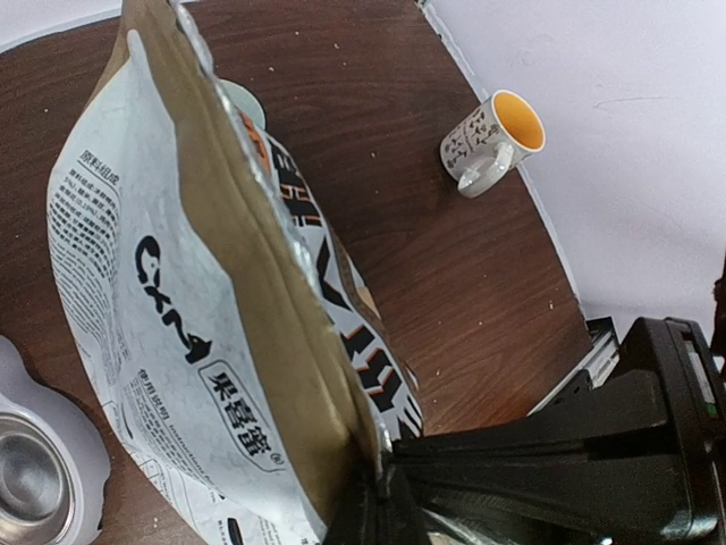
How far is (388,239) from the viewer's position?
434 mm

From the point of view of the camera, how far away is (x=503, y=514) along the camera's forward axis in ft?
0.26

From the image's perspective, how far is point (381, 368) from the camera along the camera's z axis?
181mm

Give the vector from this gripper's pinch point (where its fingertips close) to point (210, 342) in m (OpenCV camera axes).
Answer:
(-0.047, -0.036, 0.008)

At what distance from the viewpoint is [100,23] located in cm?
33.3

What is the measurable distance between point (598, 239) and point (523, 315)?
0.646 ft

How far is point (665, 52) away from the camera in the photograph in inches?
13.50

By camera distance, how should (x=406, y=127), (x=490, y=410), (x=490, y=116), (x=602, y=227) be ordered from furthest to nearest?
1. (x=602, y=227)
2. (x=406, y=127)
3. (x=490, y=410)
4. (x=490, y=116)

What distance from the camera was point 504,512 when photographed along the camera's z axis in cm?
7.8

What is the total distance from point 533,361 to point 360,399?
18.55 inches

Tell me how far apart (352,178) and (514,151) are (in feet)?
0.62

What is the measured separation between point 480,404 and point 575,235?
334mm

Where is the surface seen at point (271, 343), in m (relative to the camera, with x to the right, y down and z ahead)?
(-0.024, 0.014, 0.090)

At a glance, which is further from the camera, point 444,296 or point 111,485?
point 444,296

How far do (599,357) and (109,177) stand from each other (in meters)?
0.67

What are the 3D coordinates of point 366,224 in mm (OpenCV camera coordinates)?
(-7, -67, 426)

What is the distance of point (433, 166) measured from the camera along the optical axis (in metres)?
0.49

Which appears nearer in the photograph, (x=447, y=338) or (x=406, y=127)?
(x=447, y=338)

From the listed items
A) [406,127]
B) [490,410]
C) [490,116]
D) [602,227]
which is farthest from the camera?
[602,227]

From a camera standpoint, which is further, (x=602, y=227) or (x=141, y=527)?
(x=602, y=227)

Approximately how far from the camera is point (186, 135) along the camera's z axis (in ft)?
0.28

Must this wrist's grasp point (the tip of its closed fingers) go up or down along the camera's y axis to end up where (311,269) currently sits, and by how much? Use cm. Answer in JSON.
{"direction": "up", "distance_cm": 5.6}

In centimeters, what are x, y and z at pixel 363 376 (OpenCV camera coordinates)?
(-0.4, 4.0, 16.3)

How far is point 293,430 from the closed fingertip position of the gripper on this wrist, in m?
0.03

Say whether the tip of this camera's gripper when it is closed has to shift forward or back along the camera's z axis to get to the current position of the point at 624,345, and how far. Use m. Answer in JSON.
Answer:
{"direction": "forward", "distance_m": 0.020}

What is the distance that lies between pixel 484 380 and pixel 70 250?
1.437ft

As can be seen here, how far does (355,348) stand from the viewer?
17.2 centimetres
